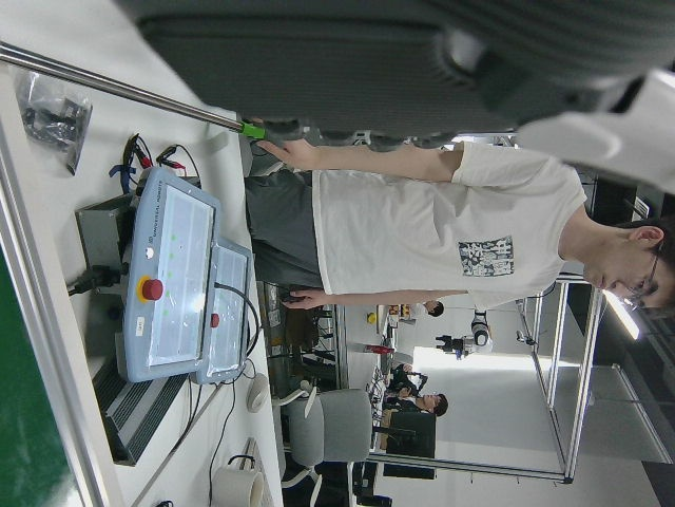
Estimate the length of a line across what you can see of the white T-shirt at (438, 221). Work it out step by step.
Actual size ≈ 53.7 cm
Endpoints: (314, 209), (559, 234)
Size in the image = √((559 − 314)² + (234 − 209)²) = 246 px
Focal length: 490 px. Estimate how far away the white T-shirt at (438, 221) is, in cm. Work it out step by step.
Depth = focal length × actual size ÷ size in the image = 490 × 53.7 ÷ 246 = 107.0 cm
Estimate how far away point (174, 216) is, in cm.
71.8
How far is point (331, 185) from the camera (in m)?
1.11
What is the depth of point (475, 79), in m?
0.08
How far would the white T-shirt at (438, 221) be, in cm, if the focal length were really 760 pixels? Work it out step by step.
Depth = focal length × actual size ÷ size in the image = 760 × 53.7 ÷ 246 = 165.9 cm
